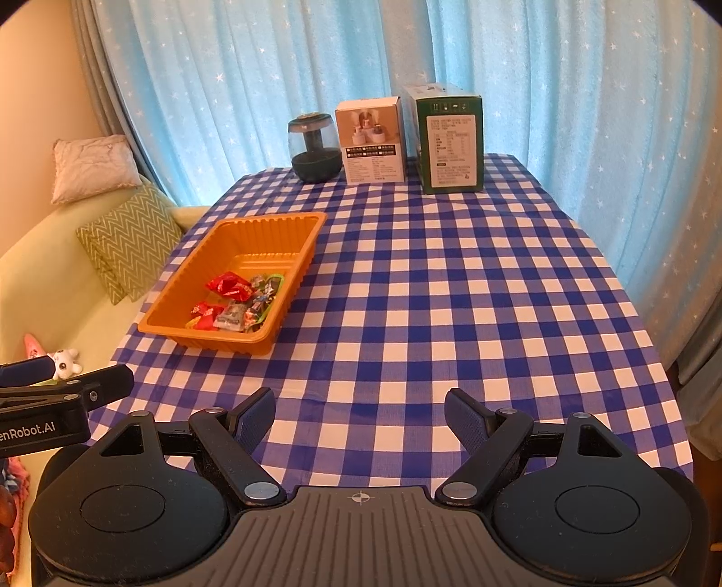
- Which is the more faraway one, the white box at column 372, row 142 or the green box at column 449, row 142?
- The white box
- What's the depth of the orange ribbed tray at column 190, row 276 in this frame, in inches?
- About 19 in
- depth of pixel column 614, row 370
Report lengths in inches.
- About 12 in
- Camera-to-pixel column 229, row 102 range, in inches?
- About 38 in
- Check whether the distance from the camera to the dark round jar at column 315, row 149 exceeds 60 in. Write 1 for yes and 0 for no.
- 0
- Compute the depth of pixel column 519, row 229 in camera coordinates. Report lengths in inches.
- About 21 in
